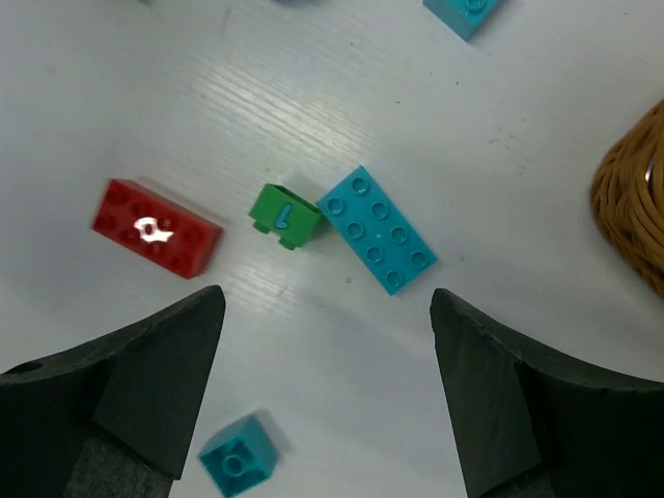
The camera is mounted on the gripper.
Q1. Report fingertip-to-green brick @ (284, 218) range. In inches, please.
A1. 2.6

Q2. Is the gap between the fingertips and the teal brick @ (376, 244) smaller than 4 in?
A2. yes

